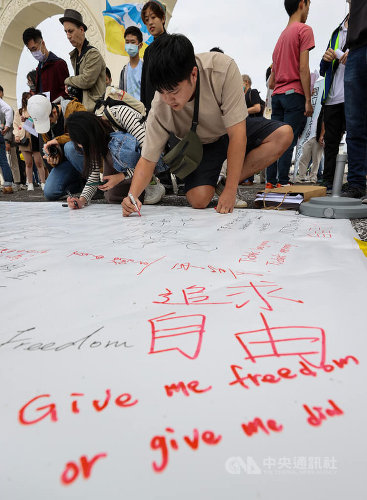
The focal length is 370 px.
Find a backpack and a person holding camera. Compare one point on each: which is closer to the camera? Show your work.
Backpack: pixel (118, 100), depth ≈ 191.4 cm
Person holding camera: pixel (56, 142), depth ≈ 214.0 cm
Depths: 191.4 < 214.0
Answer: backpack
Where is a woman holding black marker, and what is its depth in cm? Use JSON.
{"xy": [107, 152], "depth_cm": 190.6}
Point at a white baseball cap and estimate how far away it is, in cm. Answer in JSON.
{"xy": [40, 112], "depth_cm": 215.9}
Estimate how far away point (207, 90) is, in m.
1.413
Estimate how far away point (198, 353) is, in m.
0.660
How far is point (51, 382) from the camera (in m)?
0.626
